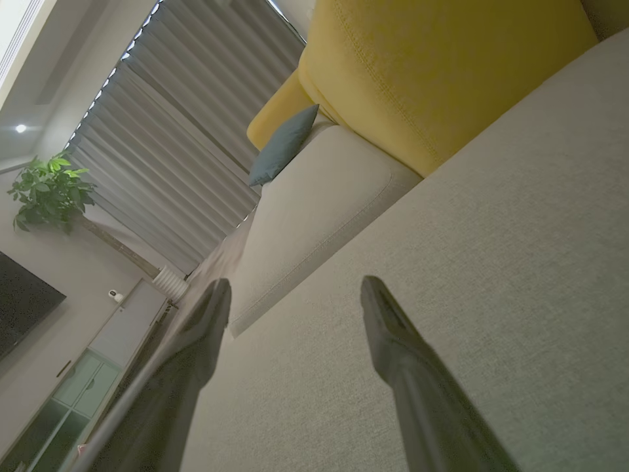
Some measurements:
> What's the range from the camera to the surface at (137, 53), in metres?
3.39
> Judge whether the surface at (515, 117) lies more than 0.27 metres away from the camera.
yep
> The surface at (188, 86) and the surface at (345, 363): which of them is farther from the lens?
surface at (188, 86)
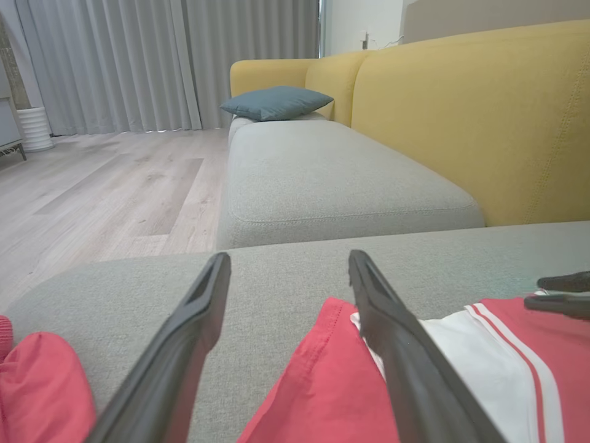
> What's the range from the camera to the surface at (195, 29), in metres?
3.17
> Judge whether the surface at (436, 358) lies more than 0.03 metres away from the camera.
yep
> The surface at (392, 368) and the surface at (252, 117): which of them is farther from the lens?
surface at (252, 117)
